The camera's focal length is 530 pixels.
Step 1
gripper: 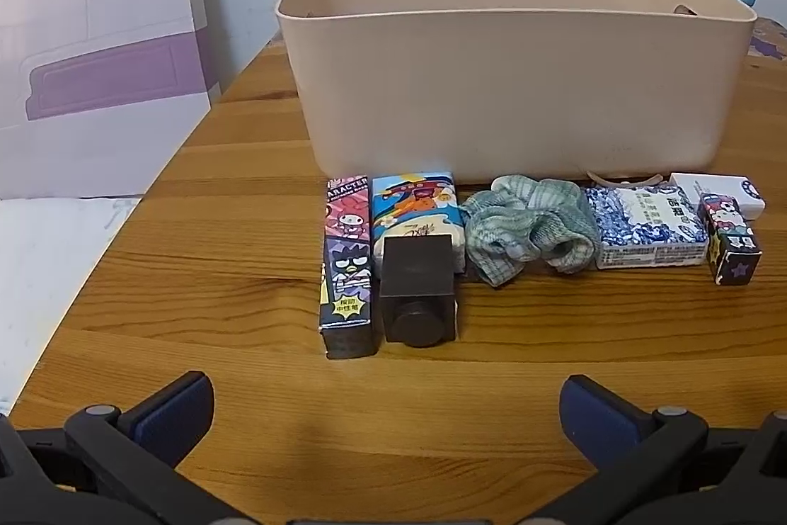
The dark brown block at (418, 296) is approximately three centimetres in width.
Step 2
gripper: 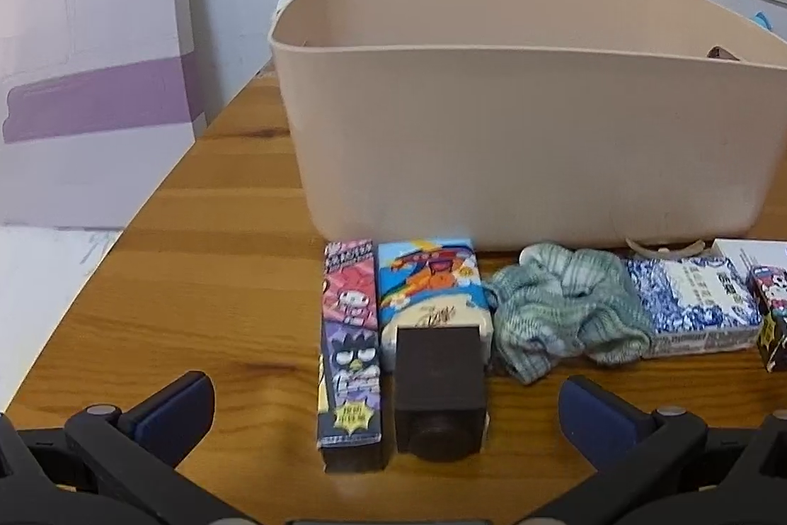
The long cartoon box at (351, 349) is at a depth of twenty-one centimetres.
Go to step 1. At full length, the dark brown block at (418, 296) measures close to five centimetres.
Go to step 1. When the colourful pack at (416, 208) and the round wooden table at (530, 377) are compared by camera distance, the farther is the colourful pack.
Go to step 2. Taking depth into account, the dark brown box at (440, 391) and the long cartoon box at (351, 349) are four centimetres apart.
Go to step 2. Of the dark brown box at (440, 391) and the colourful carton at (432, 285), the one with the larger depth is the colourful carton.
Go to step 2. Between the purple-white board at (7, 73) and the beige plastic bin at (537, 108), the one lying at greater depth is the purple-white board.
